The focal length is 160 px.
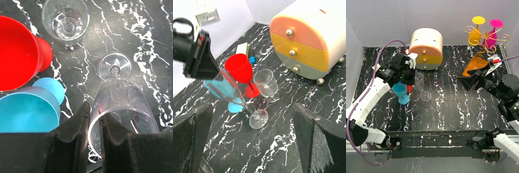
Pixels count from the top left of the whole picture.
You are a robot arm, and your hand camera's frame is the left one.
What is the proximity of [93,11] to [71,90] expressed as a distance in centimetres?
17.8

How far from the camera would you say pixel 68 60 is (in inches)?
13.67

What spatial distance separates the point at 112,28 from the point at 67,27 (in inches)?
3.86

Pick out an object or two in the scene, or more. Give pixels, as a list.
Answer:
- small clear glass (66, 21)
- blue glass (22, 112)
- clear wine glass (123, 97)

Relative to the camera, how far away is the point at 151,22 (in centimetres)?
34.1

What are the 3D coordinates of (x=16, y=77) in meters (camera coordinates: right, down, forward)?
(-0.098, -0.012, 0.224)

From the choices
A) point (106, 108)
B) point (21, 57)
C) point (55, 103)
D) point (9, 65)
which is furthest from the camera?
point (21, 57)

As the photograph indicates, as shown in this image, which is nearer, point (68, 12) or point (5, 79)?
point (5, 79)

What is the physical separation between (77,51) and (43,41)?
7.2 cm

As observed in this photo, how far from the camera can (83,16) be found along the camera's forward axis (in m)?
0.315

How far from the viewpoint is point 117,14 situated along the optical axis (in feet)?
1.097

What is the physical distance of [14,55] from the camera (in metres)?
0.266

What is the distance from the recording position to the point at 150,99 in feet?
1.231

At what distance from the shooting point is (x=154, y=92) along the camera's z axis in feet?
1.221

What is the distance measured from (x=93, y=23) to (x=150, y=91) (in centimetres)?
20.6

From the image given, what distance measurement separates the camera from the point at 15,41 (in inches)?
9.83

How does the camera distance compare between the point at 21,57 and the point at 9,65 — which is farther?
the point at 21,57

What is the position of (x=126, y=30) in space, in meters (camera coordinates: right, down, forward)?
(0.091, -0.124, 0.342)
